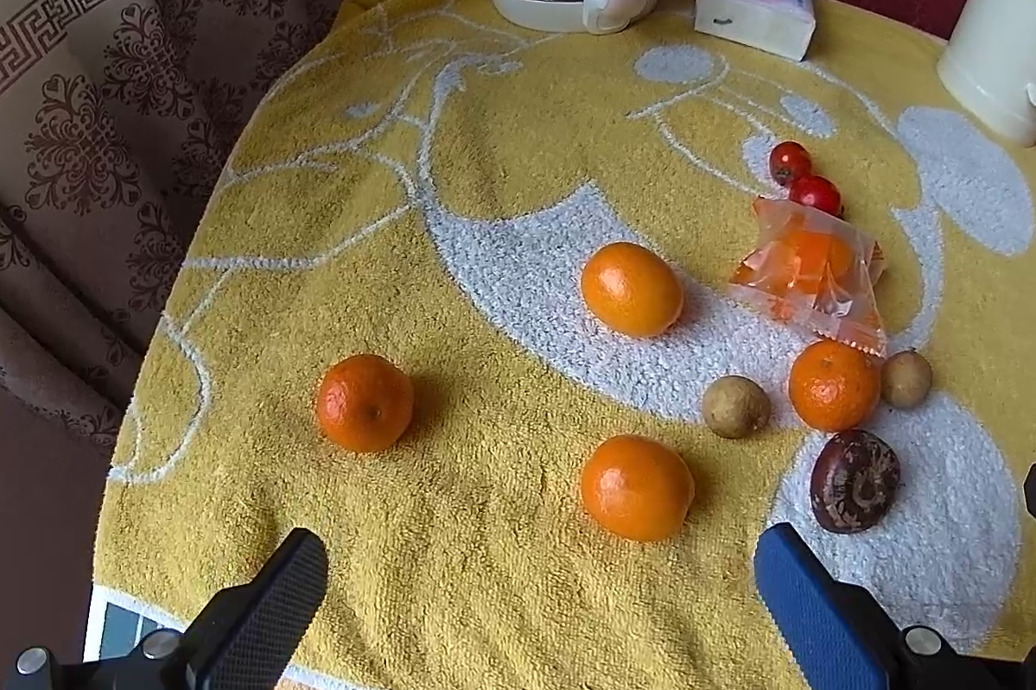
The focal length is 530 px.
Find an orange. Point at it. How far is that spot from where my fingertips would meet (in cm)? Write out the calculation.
Where the fingertips would meet: at (537, 516), depth ≈ 13.1 cm
Orange: at (636, 488), depth ≈ 17.6 cm
Ahead = object depth - fingertip depth = 17.6 - 13.1 = 4.5 cm
Right of the fingertips ≈ 3.3 cm
Down from the fingertips ≈ 0.3 cm
Total distance = √(ahead² + right² + down²) = √(4.5² + 3.3² + 0.3²) = 5.6 cm
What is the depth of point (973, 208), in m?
0.262
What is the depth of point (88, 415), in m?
0.335
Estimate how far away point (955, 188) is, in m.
0.267
